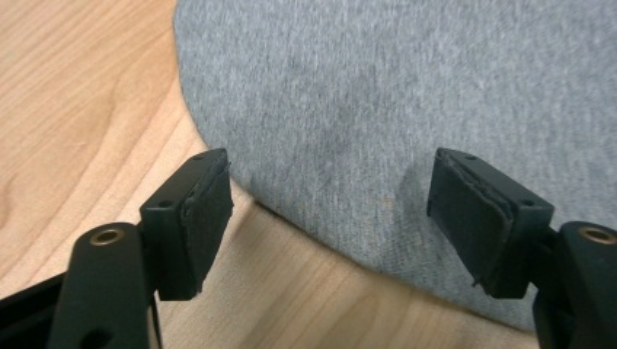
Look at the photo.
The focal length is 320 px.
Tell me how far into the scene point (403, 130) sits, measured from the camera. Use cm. 11.9 centimeters.
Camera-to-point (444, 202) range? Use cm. 9.0 centimeters.
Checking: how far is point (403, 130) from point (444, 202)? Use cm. 3.8 centimeters.
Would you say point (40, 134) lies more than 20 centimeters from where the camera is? No.
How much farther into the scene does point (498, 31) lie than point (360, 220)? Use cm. 2.5 centimeters.
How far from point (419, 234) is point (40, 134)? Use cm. 15.0 centimeters.
